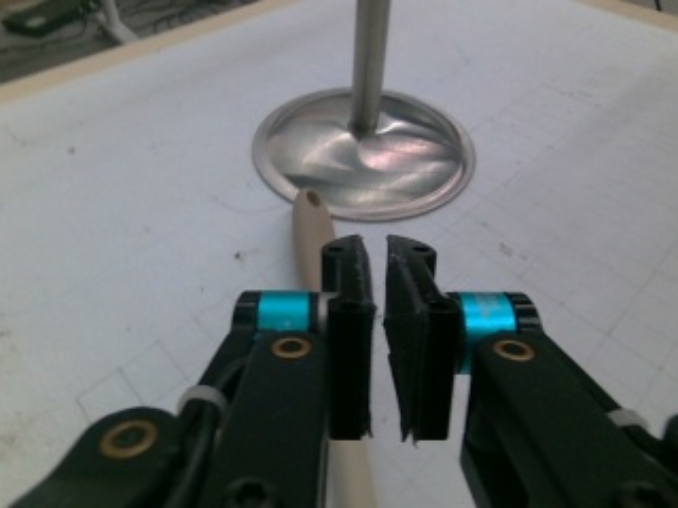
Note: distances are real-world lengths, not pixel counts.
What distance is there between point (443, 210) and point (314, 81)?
17.1 centimetres

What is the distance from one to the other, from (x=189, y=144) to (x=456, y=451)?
248 millimetres

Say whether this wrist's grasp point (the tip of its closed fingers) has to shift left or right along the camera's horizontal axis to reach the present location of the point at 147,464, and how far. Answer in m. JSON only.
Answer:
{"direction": "left", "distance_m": 0.027}

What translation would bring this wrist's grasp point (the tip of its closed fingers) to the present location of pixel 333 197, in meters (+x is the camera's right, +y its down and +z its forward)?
(-0.010, -0.041, 0.160)

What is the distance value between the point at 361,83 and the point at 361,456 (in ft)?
0.677

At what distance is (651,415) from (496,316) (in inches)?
6.76

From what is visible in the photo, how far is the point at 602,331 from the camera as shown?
22.2 centimetres

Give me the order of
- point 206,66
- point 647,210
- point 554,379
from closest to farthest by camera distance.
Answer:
point 554,379, point 647,210, point 206,66

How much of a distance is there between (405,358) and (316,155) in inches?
9.27

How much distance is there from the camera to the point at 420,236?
0.261 m

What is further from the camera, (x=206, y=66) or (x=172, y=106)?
(x=206, y=66)

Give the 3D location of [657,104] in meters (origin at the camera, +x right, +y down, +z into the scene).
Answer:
(0.251, -0.118, 0.365)

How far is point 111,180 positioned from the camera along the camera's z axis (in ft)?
0.931

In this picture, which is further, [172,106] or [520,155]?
[172,106]

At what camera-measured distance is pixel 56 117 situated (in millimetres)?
329

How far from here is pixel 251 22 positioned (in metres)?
0.446

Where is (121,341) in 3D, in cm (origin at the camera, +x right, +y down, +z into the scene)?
(-10.0, 4.1, 21.0)

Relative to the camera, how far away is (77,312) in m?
0.219

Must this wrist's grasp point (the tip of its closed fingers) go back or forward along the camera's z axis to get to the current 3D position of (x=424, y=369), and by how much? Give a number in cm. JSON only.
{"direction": "back", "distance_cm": 4.0}

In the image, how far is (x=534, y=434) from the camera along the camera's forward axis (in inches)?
2.02

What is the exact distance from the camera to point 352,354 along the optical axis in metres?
0.076

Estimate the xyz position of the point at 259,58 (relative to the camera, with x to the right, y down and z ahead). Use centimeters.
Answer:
(-6.9, -17.1, 39.8)

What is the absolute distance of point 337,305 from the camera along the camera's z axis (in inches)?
2.98

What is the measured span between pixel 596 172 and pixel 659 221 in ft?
0.164

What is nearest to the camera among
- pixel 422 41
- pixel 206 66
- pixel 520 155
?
pixel 520 155

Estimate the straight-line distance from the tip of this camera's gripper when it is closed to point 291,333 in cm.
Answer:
4.8

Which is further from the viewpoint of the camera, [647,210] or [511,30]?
[511,30]
